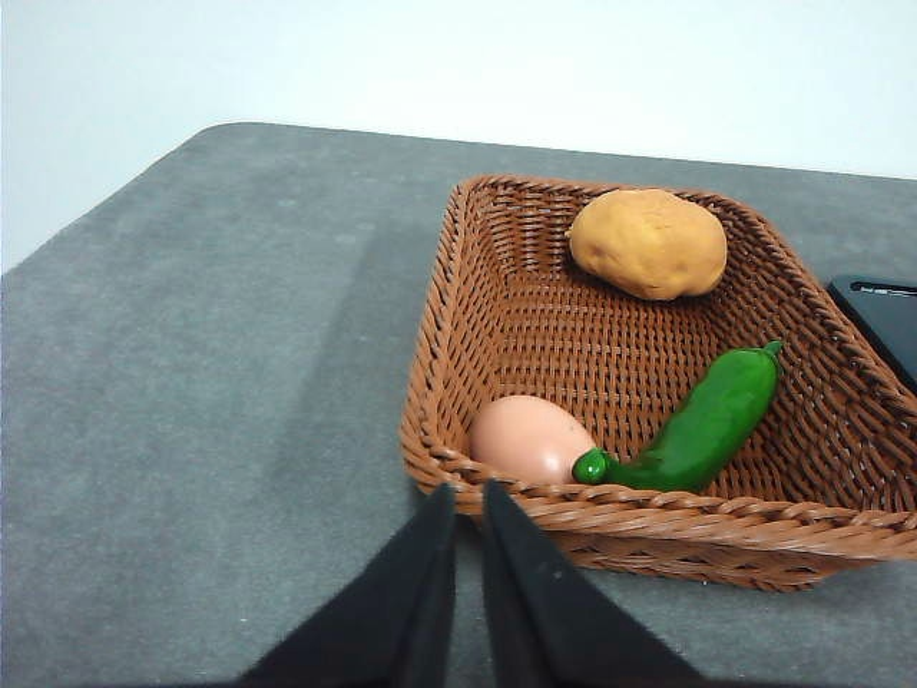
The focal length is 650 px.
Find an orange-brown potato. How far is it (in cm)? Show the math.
Pixel: (648, 242)
Endpoints: (583, 209), (721, 278)
Apparent size = √((721 - 583)² + (278 - 209)²) = 154 px
Actual size ≈ 9.1 cm
Depth = focal length × actual size / apparent size = 650 × 9.1 / 154 = 38.4 cm
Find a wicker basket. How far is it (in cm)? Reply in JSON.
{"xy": [459, 287], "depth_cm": 30.9}
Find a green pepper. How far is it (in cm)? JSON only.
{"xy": [702, 420], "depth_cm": 27.4}
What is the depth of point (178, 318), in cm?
37.6
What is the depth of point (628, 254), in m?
0.377
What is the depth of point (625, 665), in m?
0.068
